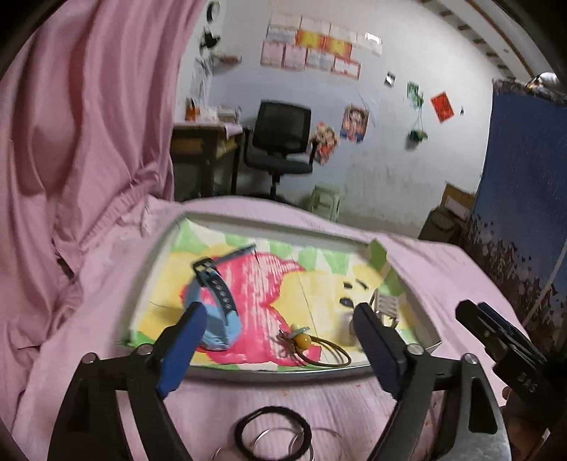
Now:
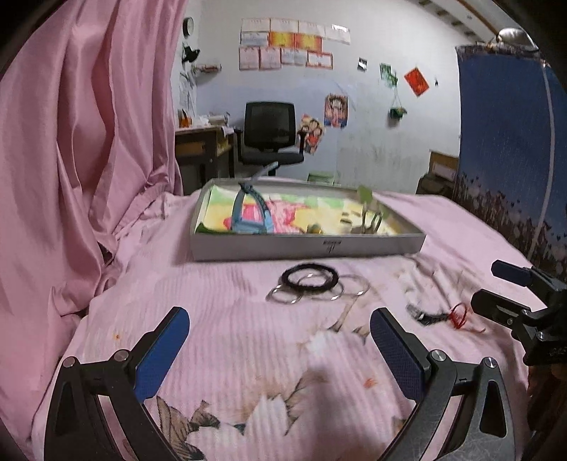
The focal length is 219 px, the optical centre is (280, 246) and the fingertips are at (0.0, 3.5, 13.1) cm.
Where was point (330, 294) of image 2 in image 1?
out of view
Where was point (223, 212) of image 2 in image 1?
[187, 269]
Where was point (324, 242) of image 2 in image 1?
[304, 375]
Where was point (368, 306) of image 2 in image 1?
out of view
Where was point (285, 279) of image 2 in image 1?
[238, 434]
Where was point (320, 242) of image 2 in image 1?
[300, 377]
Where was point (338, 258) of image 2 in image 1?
[322, 387]
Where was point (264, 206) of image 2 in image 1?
[227, 304]
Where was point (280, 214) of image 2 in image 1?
[262, 283]
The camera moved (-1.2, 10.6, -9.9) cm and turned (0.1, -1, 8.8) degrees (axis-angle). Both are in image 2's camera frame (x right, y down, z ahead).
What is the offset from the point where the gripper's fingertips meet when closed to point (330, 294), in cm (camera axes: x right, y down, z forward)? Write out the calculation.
Same point in image 1: out of view, so can't triangulate
Depth by eye ≈ 18.8 cm
Right of the camera ≈ 4.5 cm
Down from the camera ≈ 4.2 cm
From the fingertips = (right, down, depth) - fingertips = (4.5, 4.2, 18.8) - (0.0, 3.5, 13.1) = (4.5, 0.7, 5.7) cm
Would the fingertips close on that exact spot? no
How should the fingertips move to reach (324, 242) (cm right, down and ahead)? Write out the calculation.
Same point in image 1: (304, 375)
Lens distortion: too large to triangulate
Depth by eye ≈ 25.4 cm
Right of the camera = (x - centre x) · depth / focal length = (324 - 280) · 25.4 / 219 = 5.1 cm
Down from the camera = (y - centre y) · depth / focal length = (242 - 246) · 25.4 / 219 = -0.5 cm
From the fingertips = (right, down, depth) - fingertips = (5.1, -0.5, 25.4) - (0.0, 3.5, 13.1) = (5.1, -4.0, 12.3) cm
Would the fingertips close on that exact spot? no
